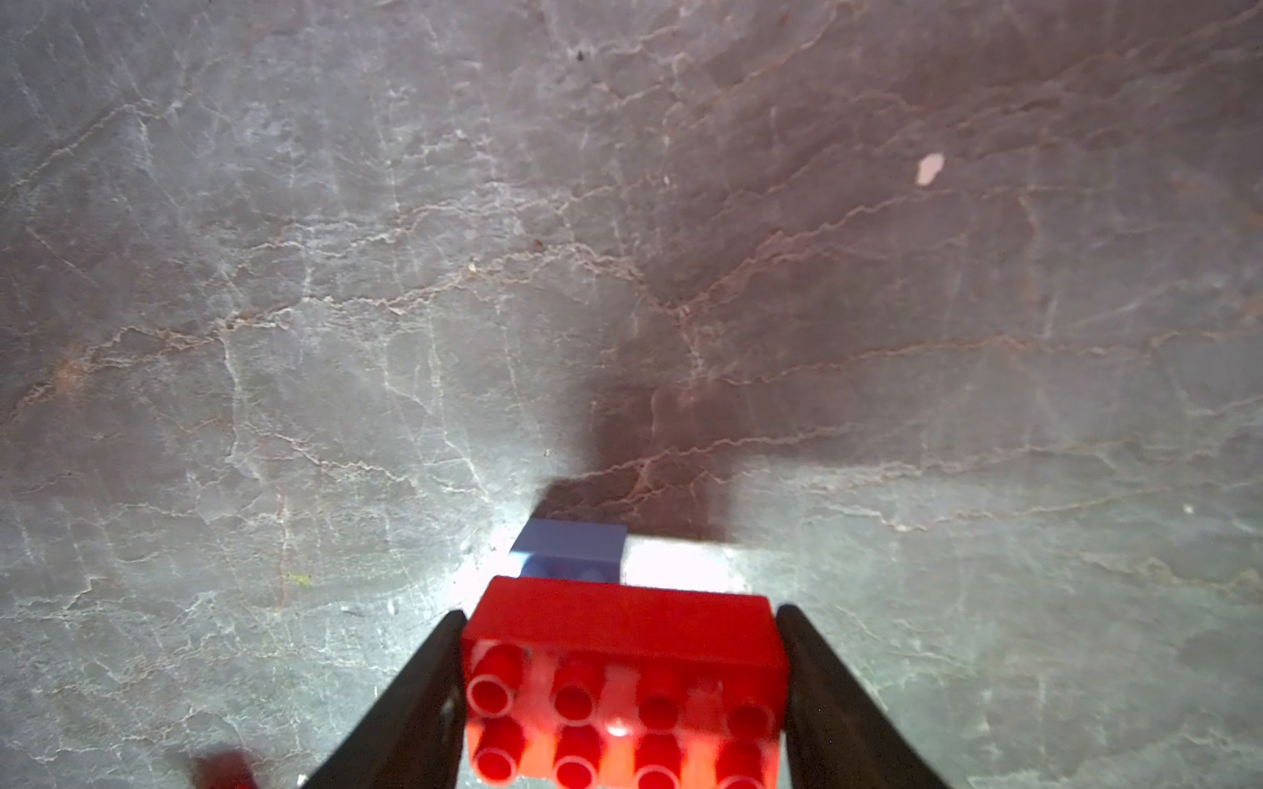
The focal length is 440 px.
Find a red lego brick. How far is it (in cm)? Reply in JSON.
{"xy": [629, 686], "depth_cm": 8.3}
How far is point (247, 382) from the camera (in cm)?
14.3
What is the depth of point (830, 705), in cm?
7.0
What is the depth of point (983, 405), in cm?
12.0
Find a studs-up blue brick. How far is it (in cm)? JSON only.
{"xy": [559, 549], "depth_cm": 12.3}
